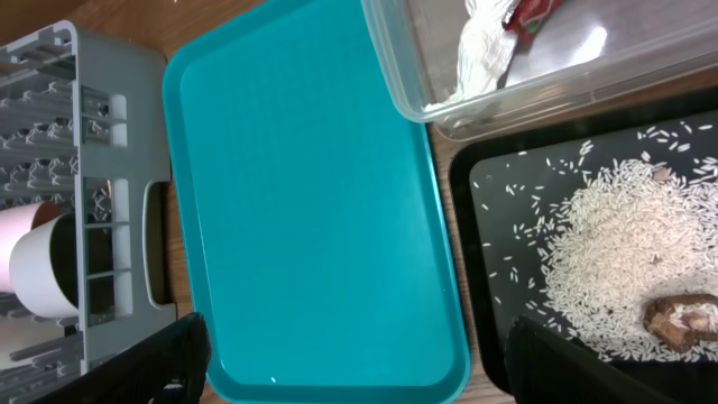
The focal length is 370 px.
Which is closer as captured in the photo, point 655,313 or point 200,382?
point 200,382

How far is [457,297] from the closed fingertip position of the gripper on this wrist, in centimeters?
22.6

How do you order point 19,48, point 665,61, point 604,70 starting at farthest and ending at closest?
point 19,48 > point 665,61 > point 604,70

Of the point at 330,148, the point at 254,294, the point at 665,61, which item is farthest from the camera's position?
the point at 254,294

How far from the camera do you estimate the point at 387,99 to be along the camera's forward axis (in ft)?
1.105

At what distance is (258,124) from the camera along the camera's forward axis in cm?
39.9

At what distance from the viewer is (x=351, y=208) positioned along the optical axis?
352 millimetres

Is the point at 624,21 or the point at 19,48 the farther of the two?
the point at 19,48

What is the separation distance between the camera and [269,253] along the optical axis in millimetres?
392

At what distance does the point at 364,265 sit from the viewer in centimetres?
34.7

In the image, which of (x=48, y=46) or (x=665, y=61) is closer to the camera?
(x=665, y=61)

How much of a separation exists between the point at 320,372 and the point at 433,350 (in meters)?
0.122

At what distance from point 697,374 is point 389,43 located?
0.988 ft

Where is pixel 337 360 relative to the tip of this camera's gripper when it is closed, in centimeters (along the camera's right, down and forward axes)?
(-1.8, 12.3, 26.4)

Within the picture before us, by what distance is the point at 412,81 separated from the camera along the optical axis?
10.73 inches

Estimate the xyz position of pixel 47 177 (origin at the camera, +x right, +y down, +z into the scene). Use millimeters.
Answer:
(-460, -34, 538)

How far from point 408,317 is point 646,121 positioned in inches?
9.33

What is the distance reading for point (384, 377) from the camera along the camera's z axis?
0.338 metres

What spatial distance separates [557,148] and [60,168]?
0.626 metres

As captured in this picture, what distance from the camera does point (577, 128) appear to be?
272 millimetres

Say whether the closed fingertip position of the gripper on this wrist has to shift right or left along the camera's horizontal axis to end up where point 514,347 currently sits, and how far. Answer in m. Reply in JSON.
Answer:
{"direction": "right", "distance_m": 0.040}

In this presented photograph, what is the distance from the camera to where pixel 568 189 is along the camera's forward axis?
27.5cm

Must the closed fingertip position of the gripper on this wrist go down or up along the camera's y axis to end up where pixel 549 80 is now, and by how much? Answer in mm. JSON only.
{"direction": "up", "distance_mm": 103}

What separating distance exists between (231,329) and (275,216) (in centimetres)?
14.5

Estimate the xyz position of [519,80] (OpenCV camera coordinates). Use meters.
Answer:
(0.129, -0.095, 0.285)

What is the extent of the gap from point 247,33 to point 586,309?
0.418 m

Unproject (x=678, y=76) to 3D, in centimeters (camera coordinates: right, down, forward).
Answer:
(22.0, -8.4, 24.6)
